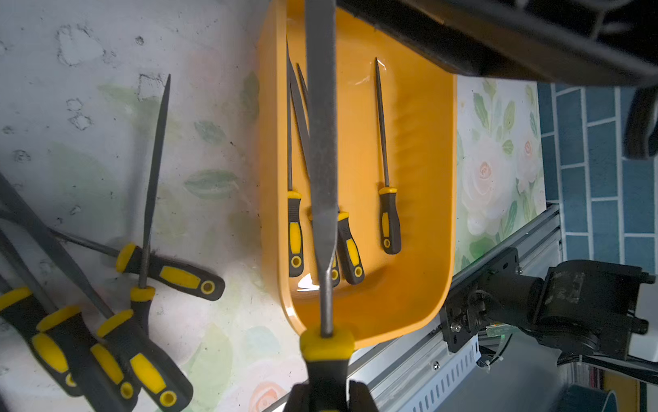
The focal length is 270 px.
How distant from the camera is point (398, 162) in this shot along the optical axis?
0.876 ft

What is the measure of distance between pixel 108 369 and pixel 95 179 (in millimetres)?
96

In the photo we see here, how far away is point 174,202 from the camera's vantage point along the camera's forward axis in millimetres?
175

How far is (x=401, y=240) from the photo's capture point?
26.5 cm

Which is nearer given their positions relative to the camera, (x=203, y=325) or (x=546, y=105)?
(x=203, y=325)

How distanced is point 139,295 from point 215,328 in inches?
2.21

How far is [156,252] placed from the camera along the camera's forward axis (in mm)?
168

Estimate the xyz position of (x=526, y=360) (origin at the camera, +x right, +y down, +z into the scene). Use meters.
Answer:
(0.346, 0.252, 0.453)

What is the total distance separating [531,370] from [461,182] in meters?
0.373

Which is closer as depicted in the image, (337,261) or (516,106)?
(337,261)

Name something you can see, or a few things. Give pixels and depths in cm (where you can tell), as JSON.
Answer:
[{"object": "storage box", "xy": [423, 292], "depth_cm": 23.1}, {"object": "file", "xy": [321, 141]}]

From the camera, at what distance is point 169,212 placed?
17.3cm

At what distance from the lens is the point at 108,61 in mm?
160

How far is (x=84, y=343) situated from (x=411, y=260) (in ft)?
0.777

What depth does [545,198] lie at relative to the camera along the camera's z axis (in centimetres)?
54.1

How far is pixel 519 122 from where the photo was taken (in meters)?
0.445

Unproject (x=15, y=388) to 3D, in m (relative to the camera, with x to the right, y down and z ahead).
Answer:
(-0.160, 0.087, 0.133)

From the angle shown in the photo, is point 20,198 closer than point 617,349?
Yes
